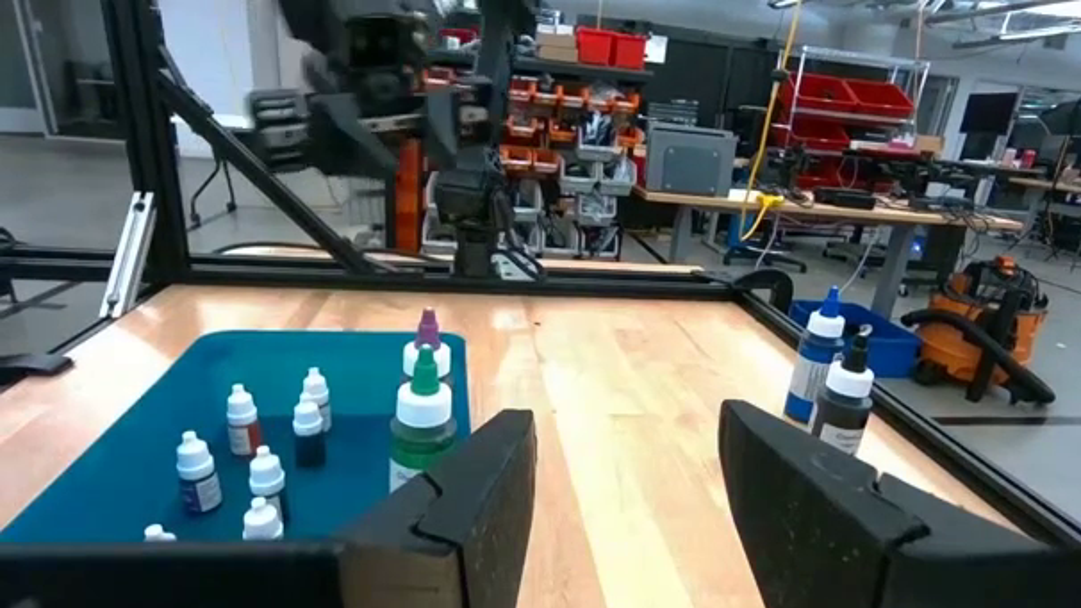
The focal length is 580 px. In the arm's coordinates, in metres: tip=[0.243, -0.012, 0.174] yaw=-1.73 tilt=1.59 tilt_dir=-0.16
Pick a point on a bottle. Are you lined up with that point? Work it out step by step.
Bottle: pixel (421, 427)
Spot straight below the gripper: below the image
Offset right in the image ≈ -0.079 m
Offset up in the image ≈ 0.159 m
Image right, in the arm's axes = (cos(yaw), sin(yaw)) = (cos(-1.73), sin(-1.73)) = (-0.159, -0.987)
Image up, in the arm's axes = (-sin(yaw), cos(yaw)) = (0.987, -0.159)
Move = offset right × image right + offset up × image up = -0.079 × (-0.159, -0.987) + 0.159 × (0.987, -0.159) = (0.169, 0.053) m
Target = tip + move = (0.243, -0.012) + (0.169, 0.053) = (0.412, 0.041) m
Length of the move = √(0.169² + 0.053²) = 0.177 m
Lined up (within 0.02 m)? 0.177 ≥ 0.02, so no
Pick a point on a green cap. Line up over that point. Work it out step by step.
Green cap: pixel (425, 375)
Spot straight below the gripper: below the image
Offset right in the image ≈ -0.079 m
Offset up in the image ≈ 0.171 m
Image right, in the arm's axes = (cos(yaw), sin(yaw)) = (cos(-1.73), sin(-1.73)) = (-0.159, -0.987)
Image up, in the arm's axes = (-sin(yaw), cos(yaw)) = (0.987, -0.159)
Move = offset right × image right + offset up × image up = -0.079 × (-0.159, -0.987) + 0.171 × (0.987, -0.159) = (0.181, 0.051) m
Target = tip + move = (0.243, -0.012) + (0.181, 0.051) = (0.424, 0.039) m
Length of the move = √(0.181² + 0.051²) = 0.188 m
Lined up to begin with (within 0.02 m)? 0.188 ≥ 0.02, so no
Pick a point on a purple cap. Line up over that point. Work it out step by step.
Purple cap: pixel (430, 328)
Spot straight below the gripper: below the image
Offset right in the image ≈ -0.088 m
Offset up in the image ≈ 0.222 m
Image right, in the arm's axes = (cos(yaw), sin(yaw)) = (cos(-1.73), sin(-1.73)) = (-0.159, -0.987)
Image up, in the arm's axes = (-sin(yaw), cos(yaw)) = (0.987, -0.159)
Move = offset right × image right + offset up × image up = -0.088 × (-0.159, -0.987) + 0.222 × (0.987, -0.159) = (0.233, 0.052) m
Target = tip + move = (0.243, -0.012) + (0.233, 0.052) = (0.476, 0.040) m
Length of the move = √(0.233² + 0.052²) = 0.239 m
Lined up to begin with (within 0.02 m)? 0.239 ≥ 0.02, so no
